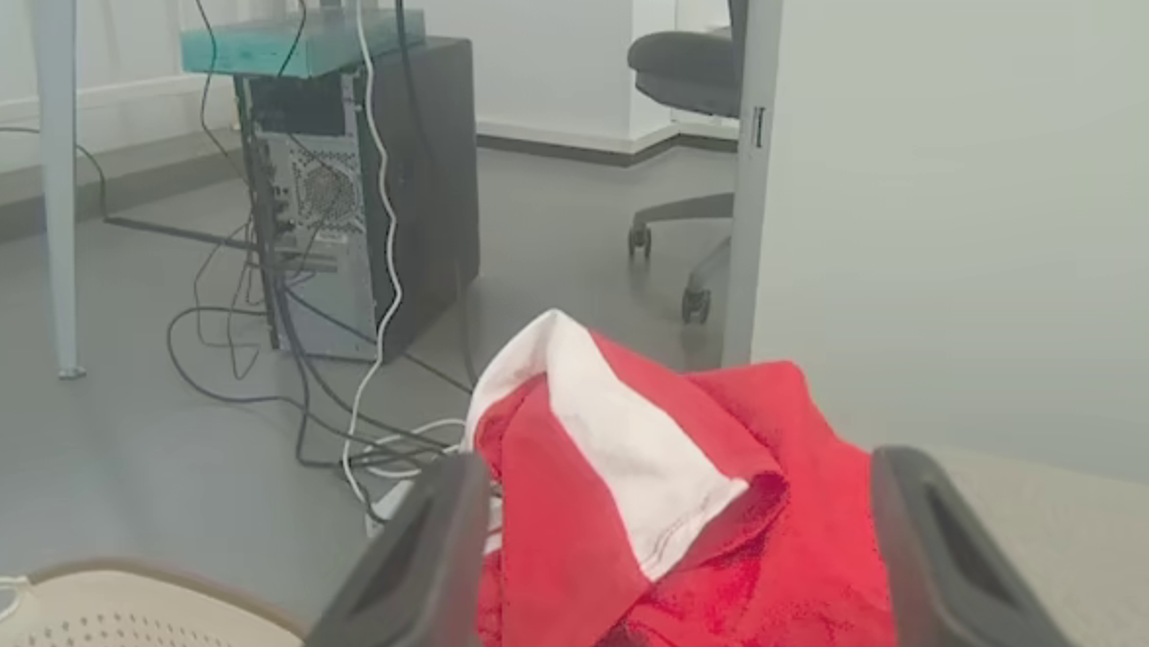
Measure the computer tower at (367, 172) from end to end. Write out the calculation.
Actual size ≈ 46.1 cm
Opposite edges: (353, 65), (391, 357)
Apparent size = sqrt((391 - 353)^2 + (357 - 65)^2) = 294 px
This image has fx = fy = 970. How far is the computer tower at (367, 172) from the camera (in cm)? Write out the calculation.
Depth = focal length * actual size / apparent size = 970 * 46.1 / 294 = 152.1 cm
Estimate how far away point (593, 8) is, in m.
3.013
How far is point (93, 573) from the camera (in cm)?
79.8
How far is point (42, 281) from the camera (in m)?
1.927
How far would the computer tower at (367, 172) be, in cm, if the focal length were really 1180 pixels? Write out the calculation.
Depth = focal length * actual size / apparent size = 1180 * 46.1 / 294 = 185.0 cm
